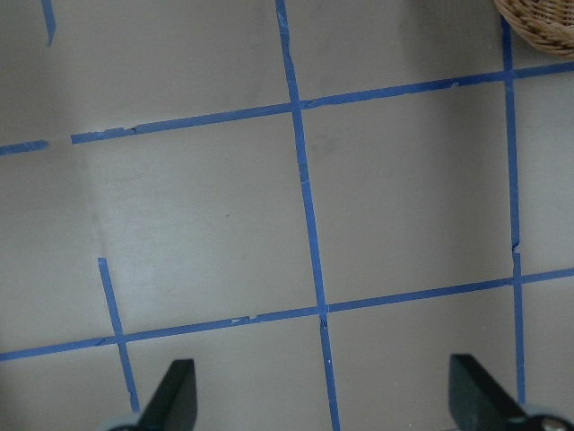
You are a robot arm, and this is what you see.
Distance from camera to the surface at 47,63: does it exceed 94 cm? No.
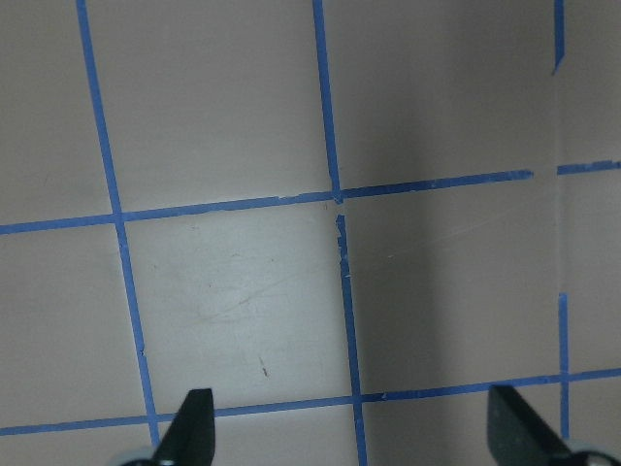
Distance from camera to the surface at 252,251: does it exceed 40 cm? Yes.
